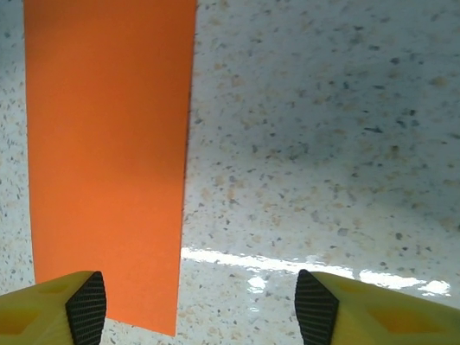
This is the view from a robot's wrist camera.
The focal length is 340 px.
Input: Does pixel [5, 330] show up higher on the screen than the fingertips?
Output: No.
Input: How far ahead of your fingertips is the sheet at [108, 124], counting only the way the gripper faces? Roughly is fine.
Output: 0.09 meters.
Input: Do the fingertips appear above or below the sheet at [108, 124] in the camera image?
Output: Below.
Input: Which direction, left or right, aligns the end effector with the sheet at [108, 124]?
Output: Left.
